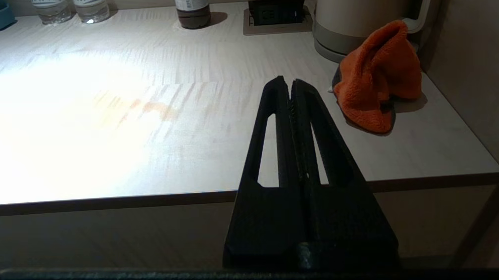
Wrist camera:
**Question:** Estimate the orange fluffy cloth's real width, not how big it looks in the image. Reply in plain English.
**Answer:** My estimate is 0.107 m.

